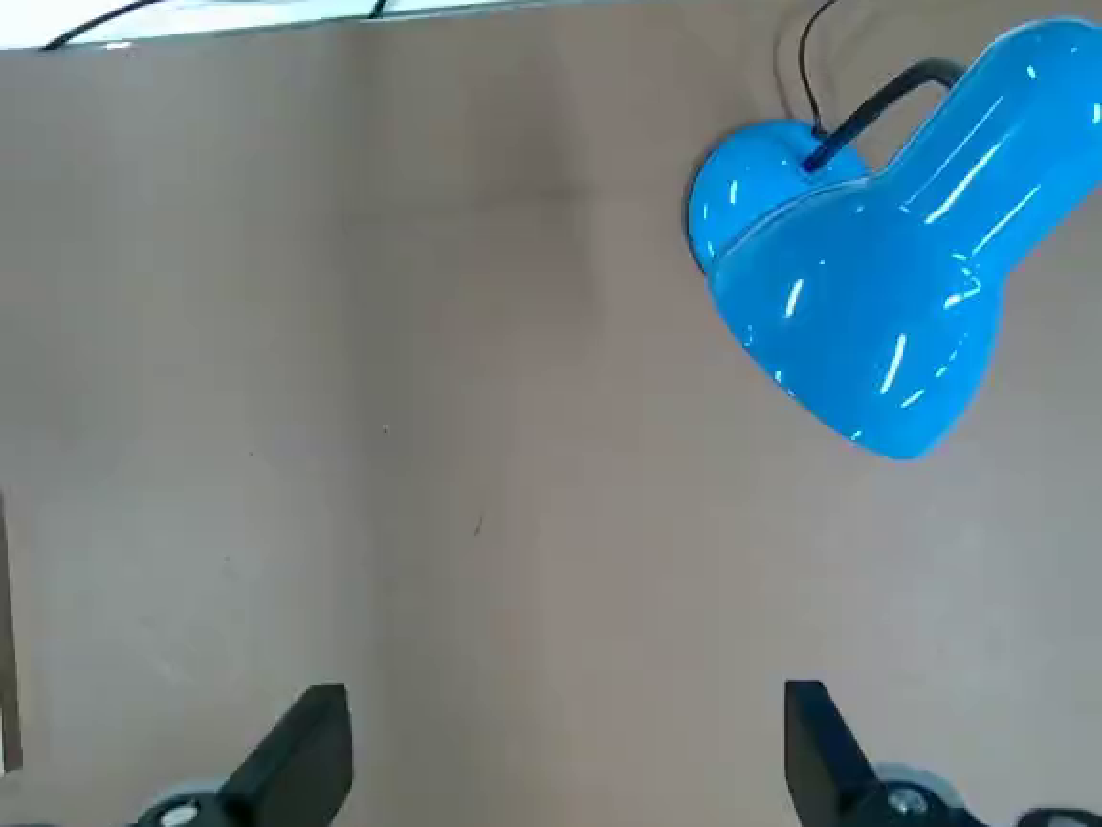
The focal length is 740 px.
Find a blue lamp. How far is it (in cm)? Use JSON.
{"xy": [856, 280], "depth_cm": 22.8}
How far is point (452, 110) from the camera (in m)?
0.548
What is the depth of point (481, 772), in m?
0.568
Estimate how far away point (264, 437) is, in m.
0.557
